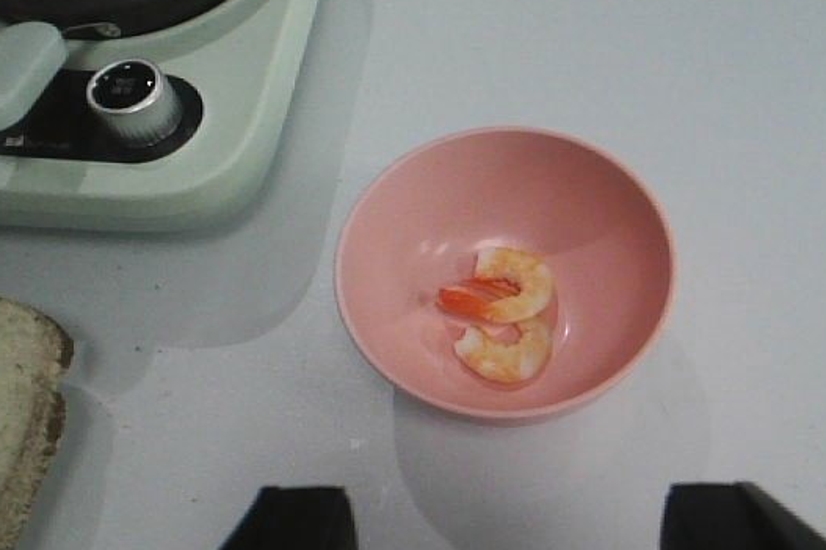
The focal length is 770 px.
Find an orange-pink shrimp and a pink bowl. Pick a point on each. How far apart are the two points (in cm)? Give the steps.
Orange-pink shrimp: at (511, 289), depth ≈ 34.9 cm
Pink bowl: at (538, 191), depth ≈ 34.8 cm
Difference in the image plane ≈ 4.5 cm
Depth difference = 34.9 − 34.8 = 0.1 cm
Total distance = √(difference in the image plane² + depth difference²) = √(4.5² + 0.1²) = 4.5 cm
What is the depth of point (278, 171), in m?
0.403
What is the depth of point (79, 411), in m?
0.346
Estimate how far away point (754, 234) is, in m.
0.375
